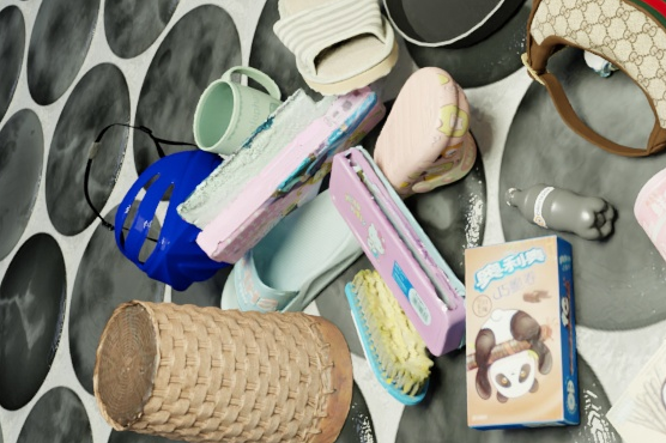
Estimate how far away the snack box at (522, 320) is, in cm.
90.7
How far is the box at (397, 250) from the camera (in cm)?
101.3
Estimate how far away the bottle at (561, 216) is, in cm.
92.2
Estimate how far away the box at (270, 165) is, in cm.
111.8
